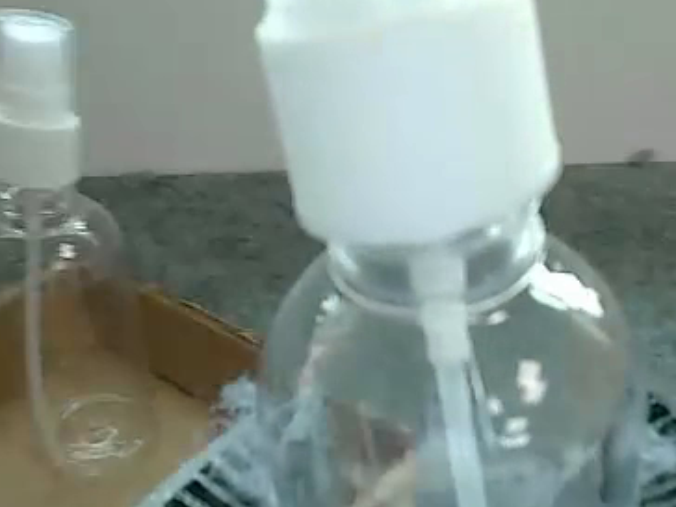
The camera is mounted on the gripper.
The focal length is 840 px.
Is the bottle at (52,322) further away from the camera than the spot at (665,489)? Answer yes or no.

Yes

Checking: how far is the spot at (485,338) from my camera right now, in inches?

4

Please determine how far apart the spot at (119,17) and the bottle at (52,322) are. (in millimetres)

188

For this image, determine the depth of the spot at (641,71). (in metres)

0.43

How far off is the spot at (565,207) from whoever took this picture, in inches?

17

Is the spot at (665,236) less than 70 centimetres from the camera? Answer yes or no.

Yes

